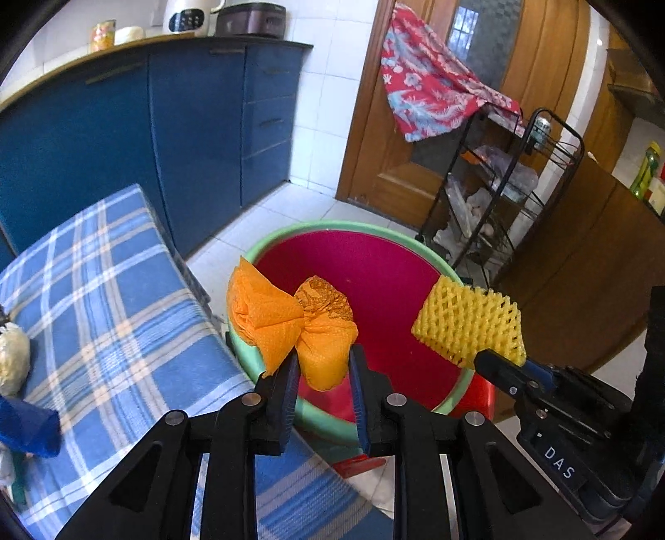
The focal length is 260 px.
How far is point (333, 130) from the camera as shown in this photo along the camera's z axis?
1063 mm

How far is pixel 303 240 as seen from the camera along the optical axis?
0.946 feet

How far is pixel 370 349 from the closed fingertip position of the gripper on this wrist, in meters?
0.302

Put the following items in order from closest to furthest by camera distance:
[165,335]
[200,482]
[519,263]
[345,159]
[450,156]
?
1. [200,482]
2. [165,335]
3. [519,263]
4. [450,156]
5. [345,159]

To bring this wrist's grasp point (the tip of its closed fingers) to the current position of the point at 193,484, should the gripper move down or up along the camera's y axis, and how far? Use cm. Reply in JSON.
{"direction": "down", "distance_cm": 2.2}

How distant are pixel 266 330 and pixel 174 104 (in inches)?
29.45

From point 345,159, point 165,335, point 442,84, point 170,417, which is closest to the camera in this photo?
point 170,417

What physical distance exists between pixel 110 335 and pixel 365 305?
0.328 m

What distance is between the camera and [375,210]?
1276mm

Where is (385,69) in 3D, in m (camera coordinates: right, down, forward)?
(0.232, -0.842, 0.724)

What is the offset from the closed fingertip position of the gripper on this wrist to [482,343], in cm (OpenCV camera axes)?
(10.5, 0.5, 1.6)

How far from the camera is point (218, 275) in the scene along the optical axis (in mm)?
881

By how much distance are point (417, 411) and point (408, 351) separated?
299 millimetres

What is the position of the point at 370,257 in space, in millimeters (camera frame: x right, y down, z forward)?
(58, -34, 329)

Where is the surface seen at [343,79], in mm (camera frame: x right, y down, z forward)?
(72, -895, 865)

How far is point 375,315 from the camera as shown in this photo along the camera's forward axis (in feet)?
1.258

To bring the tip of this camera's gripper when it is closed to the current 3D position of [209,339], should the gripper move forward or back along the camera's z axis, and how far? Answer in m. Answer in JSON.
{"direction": "forward", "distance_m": 0.029}

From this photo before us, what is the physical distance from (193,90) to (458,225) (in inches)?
36.25

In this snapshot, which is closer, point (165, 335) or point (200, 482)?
point (200, 482)

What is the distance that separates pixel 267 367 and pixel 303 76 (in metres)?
1.285

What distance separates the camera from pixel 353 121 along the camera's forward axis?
3.218 feet

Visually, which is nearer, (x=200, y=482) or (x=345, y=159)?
(x=200, y=482)

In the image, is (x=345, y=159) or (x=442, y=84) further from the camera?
(x=345, y=159)

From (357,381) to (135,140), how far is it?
2.378 ft

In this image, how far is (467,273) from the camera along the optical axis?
98.4 centimetres

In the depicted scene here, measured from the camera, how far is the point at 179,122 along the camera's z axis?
21.08 inches

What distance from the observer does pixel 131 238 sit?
206 millimetres
